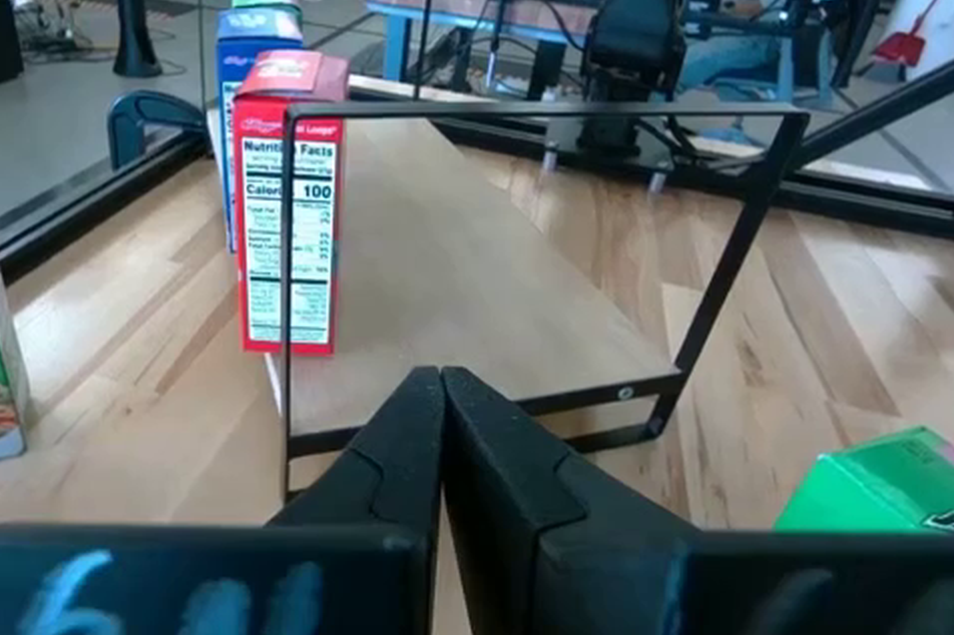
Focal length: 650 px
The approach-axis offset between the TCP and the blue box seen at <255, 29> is 253 millimetres.
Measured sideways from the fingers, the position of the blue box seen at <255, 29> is 77 millimetres left.
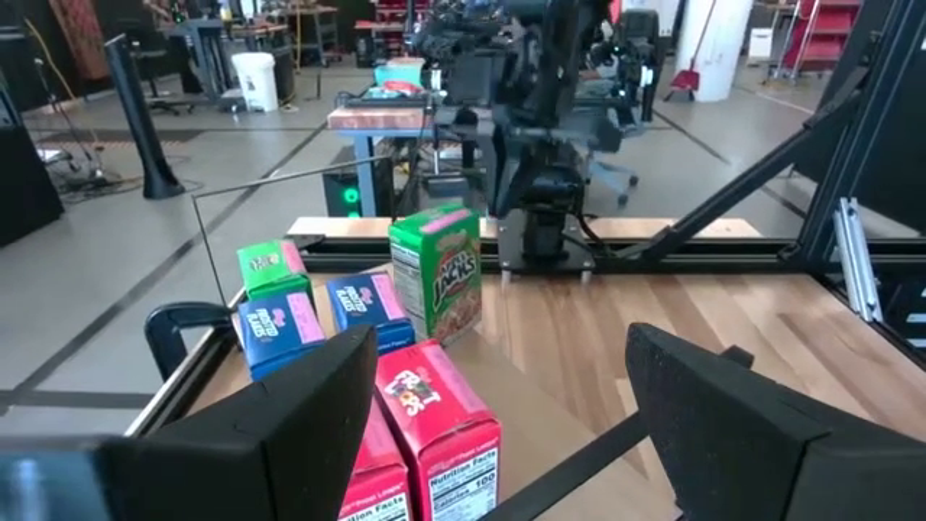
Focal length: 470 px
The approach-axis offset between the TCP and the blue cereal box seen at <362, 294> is 174 millimetres.
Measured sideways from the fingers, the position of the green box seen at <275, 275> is 140 millimetres left.
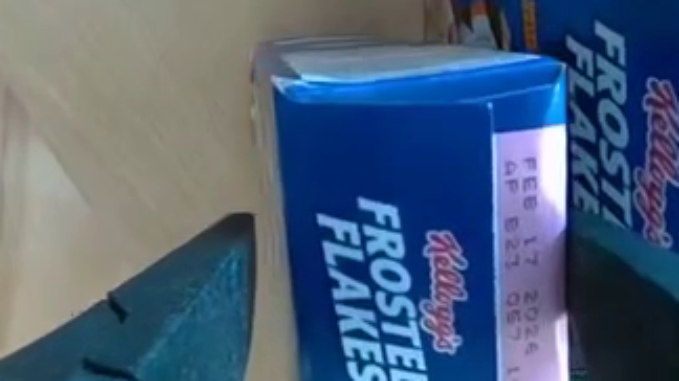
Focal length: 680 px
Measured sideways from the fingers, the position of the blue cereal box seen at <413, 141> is 3 millimetres left.
